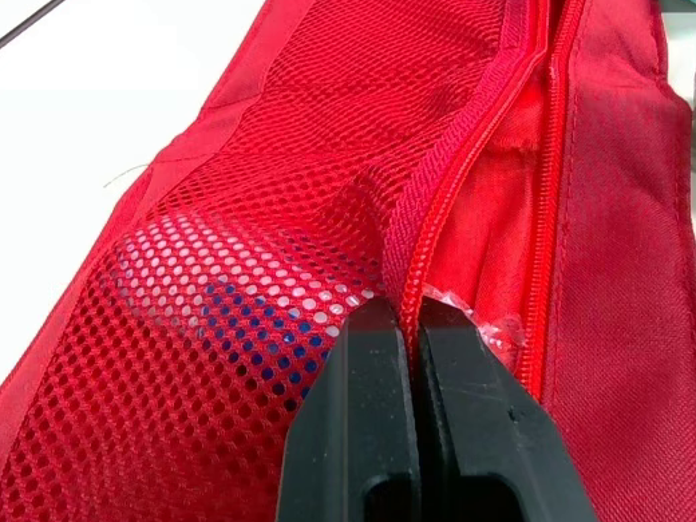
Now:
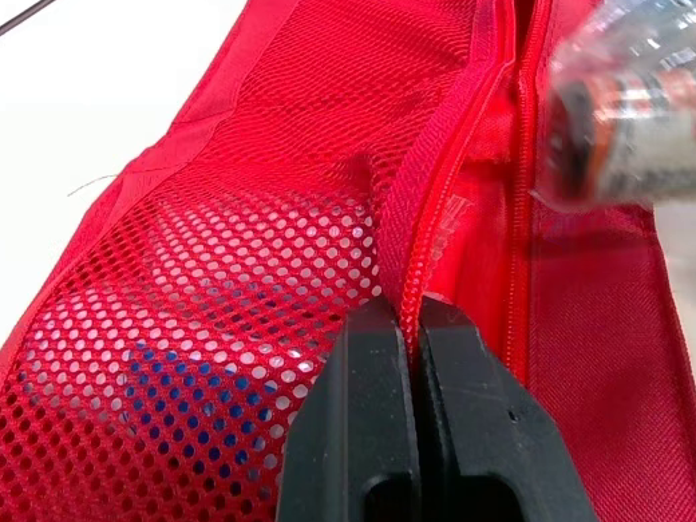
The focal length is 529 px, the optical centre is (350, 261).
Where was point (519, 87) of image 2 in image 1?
[550, 72]
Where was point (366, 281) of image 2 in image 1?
hidden
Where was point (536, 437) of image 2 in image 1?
on the gripper
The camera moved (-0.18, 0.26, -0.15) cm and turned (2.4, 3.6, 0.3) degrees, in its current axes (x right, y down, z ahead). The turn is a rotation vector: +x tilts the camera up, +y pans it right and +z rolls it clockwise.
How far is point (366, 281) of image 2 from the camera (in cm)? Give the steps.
In image 1: hidden, so can't triangulate
Estimated depth ≈ 11.6 cm
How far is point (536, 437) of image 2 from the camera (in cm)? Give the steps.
In image 1: it moves with the camera, so can't triangulate
Estimated depth ≈ 6.1 cm
